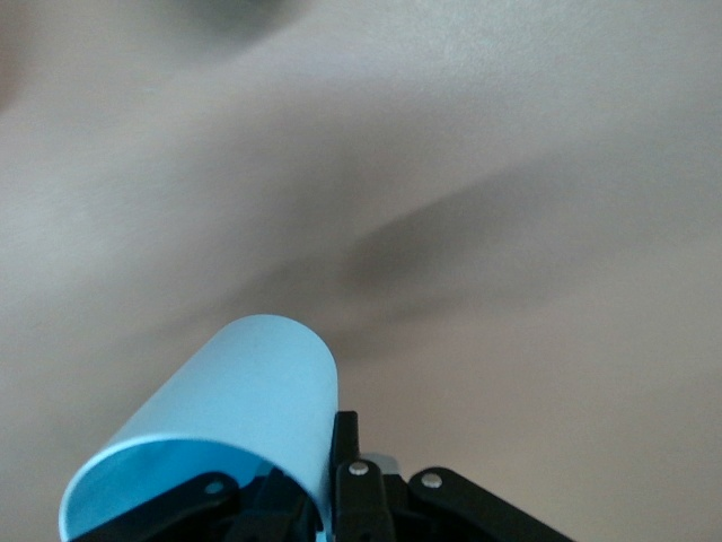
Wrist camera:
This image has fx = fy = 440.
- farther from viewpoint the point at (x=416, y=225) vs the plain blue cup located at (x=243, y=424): point at (x=416, y=225)
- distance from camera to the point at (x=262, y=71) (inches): 8.0
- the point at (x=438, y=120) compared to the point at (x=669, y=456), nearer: point at (x=438, y=120)
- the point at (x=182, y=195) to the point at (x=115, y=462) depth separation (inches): 3.9
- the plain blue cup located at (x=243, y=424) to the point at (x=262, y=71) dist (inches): 6.3
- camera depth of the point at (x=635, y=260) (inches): 8.9
